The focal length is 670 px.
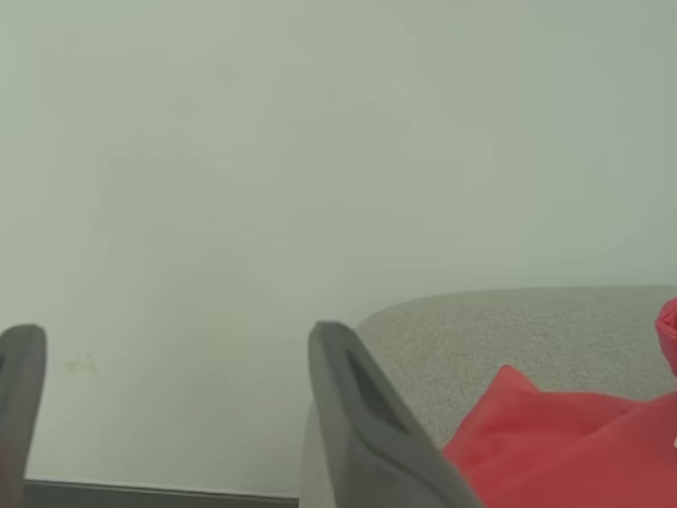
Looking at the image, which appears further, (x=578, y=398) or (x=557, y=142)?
(x=557, y=142)

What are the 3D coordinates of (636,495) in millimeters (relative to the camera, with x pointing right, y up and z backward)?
(100, -82, -242)

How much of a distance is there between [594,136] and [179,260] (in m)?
0.322

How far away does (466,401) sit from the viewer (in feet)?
1.209

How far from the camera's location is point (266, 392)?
62.1 cm

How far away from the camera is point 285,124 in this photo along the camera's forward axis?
515 millimetres

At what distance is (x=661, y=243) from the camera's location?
550 millimetres

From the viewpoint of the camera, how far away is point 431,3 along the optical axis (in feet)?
1.581

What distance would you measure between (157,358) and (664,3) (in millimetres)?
464

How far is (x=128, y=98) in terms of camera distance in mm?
507

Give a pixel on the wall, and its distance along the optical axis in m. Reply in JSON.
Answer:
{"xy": [203, 57], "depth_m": 0.496}

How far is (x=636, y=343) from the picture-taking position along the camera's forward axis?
0.412 m

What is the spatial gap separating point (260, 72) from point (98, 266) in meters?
0.216

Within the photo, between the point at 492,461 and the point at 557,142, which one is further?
the point at 557,142

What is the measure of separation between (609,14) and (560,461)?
0.337 m

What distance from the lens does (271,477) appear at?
66.6 centimetres

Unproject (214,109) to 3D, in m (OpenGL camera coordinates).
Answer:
(-0.093, 0.109, -0.511)

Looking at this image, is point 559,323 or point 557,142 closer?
point 559,323
